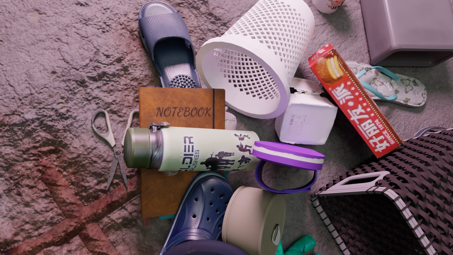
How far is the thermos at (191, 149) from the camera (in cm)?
56.2
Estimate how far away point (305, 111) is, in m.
0.65
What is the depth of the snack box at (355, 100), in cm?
67.2
